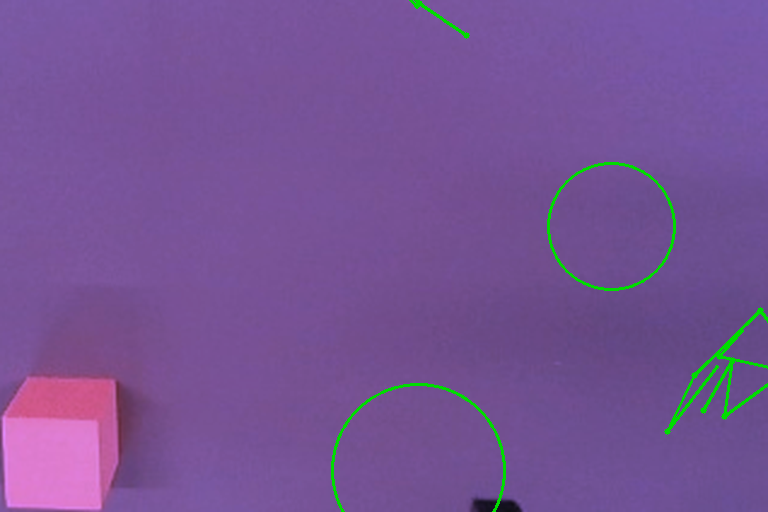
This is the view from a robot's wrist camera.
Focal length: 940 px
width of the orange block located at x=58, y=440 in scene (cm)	7.5
